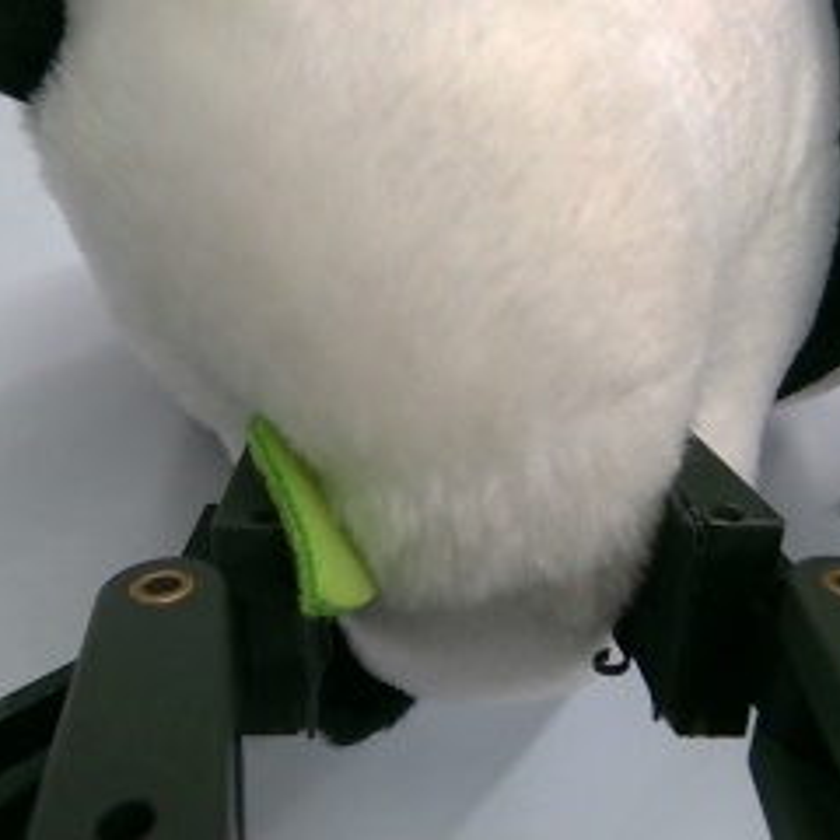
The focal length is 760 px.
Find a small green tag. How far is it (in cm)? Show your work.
Pixel: (337, 586)
Edges: (288, 445), (343, 614)
Apparent size = √((343 - 288)² + (614 - 445)²) = 178 px
True size ≈ 1.9 cm
Depth = focal length × true size / apparent size = 760 × 1.9 / 178 = 8.1 cm
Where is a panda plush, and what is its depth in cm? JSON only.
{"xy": [463, 222], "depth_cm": 6.9}
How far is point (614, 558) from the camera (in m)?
0.08
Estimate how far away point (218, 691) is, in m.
0.06
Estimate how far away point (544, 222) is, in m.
0.07
